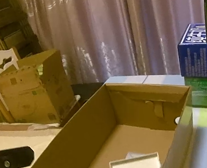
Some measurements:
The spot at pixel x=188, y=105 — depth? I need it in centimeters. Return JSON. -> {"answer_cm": 38.5}
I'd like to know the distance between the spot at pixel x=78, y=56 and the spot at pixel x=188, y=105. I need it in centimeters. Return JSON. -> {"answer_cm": 156.3}
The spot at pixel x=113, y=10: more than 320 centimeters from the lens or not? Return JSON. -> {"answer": false}
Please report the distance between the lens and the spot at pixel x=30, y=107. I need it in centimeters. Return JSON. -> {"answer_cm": 128.1}
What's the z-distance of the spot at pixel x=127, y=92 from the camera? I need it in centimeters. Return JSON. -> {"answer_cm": 49.8}
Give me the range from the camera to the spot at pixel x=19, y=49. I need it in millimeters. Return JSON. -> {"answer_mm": 1785}
